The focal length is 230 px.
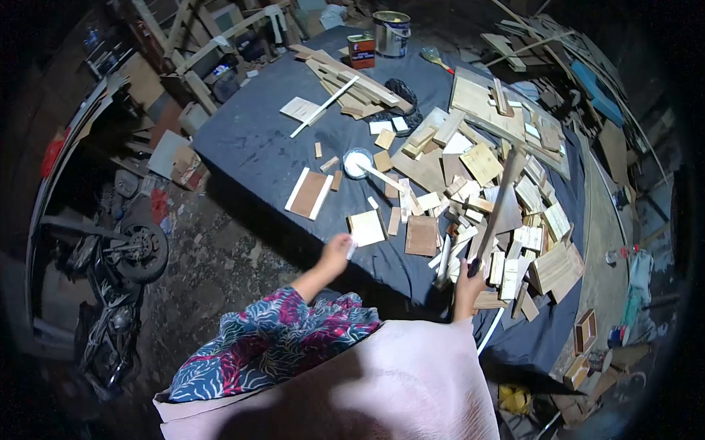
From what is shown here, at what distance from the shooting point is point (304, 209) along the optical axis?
2.222ft

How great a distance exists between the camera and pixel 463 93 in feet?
2.576

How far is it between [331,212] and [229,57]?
2354mm

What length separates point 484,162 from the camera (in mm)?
633

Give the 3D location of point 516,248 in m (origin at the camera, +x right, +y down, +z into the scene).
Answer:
(0.511, 0.087, 0.565)

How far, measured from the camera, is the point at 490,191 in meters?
0.617

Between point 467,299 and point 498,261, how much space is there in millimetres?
257

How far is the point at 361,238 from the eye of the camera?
638 millimetres

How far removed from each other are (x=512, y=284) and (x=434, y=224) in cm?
31.5

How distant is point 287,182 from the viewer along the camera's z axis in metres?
0.724

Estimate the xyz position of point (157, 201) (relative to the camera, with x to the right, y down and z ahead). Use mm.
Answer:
(-1923, -189, 1618)

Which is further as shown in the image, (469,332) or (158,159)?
(158,159)

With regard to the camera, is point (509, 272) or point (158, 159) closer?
point (509, 272)

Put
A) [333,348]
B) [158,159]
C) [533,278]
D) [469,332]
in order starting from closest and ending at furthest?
[333,348]
[469,332]
[533,278]
[158,159]

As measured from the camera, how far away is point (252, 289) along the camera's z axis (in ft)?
4.441

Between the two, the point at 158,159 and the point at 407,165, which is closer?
the point at 407,165

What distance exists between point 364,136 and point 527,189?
23.79 inches

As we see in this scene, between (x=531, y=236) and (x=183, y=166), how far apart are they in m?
2.451

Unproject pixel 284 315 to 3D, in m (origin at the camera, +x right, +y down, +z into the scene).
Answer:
(-0.121, 0.173, 0.370)

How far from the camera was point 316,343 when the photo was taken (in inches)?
8.96

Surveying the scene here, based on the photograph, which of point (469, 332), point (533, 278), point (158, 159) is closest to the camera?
point (469, 332)

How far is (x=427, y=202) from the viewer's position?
658 millimetres

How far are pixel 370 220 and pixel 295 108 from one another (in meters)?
0.559
